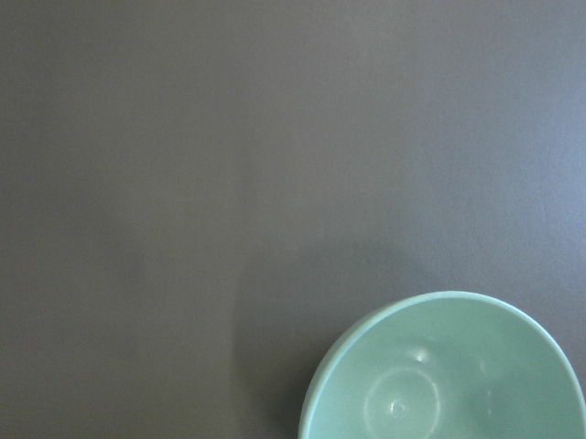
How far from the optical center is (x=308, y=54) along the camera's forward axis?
0.244 meters

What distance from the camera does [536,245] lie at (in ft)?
0.863

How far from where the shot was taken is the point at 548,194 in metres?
0.268

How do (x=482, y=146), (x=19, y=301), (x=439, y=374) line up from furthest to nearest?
1. (x=482, y=146)
2. (x=439, y=374)
3. (x=19, y=301)

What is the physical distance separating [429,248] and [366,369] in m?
0.079

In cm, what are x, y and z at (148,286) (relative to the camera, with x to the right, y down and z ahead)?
(-7.4, 3.3, 21.7)

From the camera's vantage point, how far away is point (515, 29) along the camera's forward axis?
27.2cm

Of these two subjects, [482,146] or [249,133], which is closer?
[249,133]

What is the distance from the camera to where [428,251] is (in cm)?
24.9

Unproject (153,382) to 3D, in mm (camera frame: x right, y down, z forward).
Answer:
(-70, 81, 214)

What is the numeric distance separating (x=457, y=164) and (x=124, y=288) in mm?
200

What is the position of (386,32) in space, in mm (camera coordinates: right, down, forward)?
(56, -113, 255)

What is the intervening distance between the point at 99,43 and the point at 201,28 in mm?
54

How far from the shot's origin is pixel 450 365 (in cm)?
22.3

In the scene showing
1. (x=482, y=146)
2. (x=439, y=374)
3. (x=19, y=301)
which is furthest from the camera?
(x=482, y=146)

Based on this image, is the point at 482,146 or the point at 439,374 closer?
the point at 439,374

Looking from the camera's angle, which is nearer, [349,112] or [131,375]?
[131,375]

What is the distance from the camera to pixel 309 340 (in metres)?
0.231

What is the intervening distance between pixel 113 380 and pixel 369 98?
20.5 cm

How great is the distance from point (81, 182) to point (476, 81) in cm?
23.6

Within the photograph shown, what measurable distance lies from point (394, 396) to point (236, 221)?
4.92 inches

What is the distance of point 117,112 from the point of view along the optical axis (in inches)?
8.73

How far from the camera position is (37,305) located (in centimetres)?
20.7
